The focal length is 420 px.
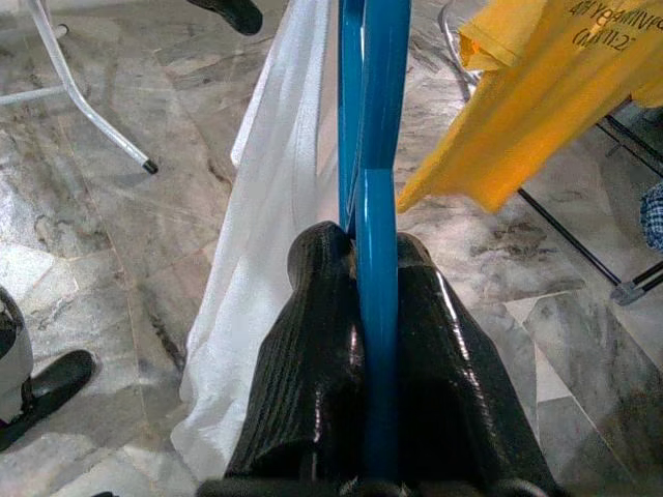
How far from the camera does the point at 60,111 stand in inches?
41.01

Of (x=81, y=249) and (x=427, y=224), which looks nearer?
(x=81, y=249)

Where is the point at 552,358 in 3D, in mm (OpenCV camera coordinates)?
(531, 276, 1010)

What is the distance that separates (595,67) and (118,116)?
41.95 inches

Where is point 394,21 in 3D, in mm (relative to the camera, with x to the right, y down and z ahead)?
(9, -33, 62)

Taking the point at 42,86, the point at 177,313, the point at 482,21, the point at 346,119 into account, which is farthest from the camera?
the point at 42,86

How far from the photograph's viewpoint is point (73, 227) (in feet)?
2.925

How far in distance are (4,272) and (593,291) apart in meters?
1.403

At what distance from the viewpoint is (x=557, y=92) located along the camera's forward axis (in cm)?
74.8

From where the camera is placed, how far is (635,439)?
0.947 metres

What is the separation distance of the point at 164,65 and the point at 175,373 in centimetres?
90.1

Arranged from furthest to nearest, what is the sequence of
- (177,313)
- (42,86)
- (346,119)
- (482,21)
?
(42,86), (177,313), (482,21), (346,119)

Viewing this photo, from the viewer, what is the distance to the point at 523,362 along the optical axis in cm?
98.7

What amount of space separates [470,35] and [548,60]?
0.157 m

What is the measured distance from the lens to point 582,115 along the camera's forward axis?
77.4 centimetres

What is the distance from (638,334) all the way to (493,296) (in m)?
0.417

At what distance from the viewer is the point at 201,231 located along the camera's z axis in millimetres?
958

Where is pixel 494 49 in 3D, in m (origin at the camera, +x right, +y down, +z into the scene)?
(0.246, -0.298, 0.634)

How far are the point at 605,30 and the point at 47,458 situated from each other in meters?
1.115

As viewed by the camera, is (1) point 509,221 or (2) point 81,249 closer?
(2) point 81,249

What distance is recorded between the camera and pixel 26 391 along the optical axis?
2.170ft

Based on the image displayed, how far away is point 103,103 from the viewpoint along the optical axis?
1.088m

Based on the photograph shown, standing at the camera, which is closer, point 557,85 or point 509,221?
point 557,85
